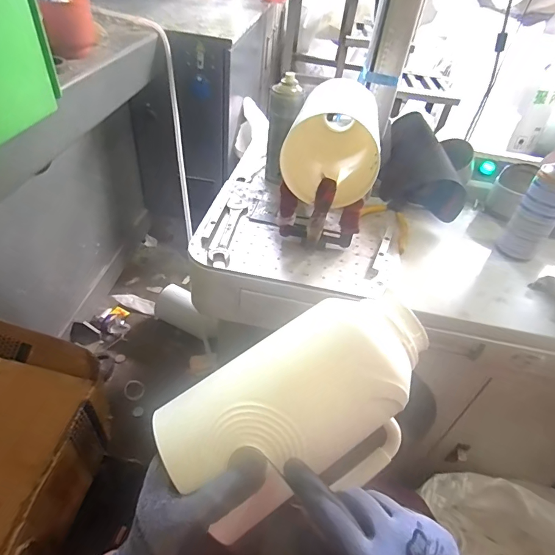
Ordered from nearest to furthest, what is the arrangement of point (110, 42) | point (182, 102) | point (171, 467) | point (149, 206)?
point (171, 467) < point (110, 42) < point (182, 102) < point (149, 206)

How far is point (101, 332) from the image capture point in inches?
51.46

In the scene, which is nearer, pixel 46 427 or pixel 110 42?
pixel 46 427

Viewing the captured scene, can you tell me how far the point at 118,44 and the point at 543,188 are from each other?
103.6cm

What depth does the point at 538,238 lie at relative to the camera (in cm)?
65.3

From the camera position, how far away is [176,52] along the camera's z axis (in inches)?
46.27

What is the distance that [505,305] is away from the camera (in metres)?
0.592

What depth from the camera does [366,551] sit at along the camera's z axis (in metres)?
0.246

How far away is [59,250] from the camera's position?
1097 mm

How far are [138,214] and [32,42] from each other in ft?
3.434

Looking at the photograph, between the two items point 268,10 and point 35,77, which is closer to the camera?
point 35,77

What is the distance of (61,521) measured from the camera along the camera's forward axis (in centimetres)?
69.0

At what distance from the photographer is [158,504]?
29.5 cm

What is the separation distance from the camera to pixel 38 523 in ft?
1.986

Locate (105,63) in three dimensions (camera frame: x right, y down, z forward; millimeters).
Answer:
(-396, -494, 881)

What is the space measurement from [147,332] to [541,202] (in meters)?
1.261

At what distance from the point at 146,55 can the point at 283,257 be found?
0.836 m

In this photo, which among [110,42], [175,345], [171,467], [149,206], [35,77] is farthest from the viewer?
[149,206]

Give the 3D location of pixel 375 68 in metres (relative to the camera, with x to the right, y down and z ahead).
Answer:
(0.178, -0.378, 0.691)

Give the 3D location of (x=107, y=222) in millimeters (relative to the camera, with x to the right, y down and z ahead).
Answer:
(-579, -188, 1303)

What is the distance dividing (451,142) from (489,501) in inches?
26.99

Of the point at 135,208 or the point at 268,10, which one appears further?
the point at 268,10

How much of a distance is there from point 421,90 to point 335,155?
155.4 centimetres
